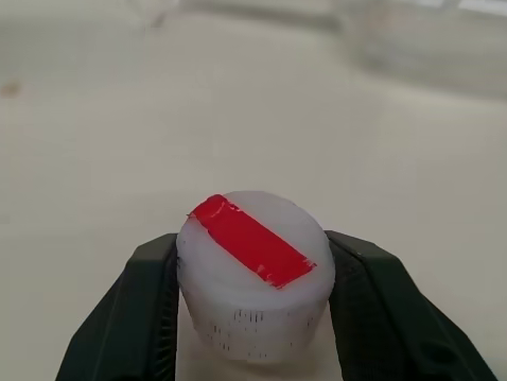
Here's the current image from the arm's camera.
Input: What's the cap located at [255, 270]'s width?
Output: Close to 3.1 centimeters.
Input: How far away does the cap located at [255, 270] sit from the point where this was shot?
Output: It's about 8.1 centimeters away.
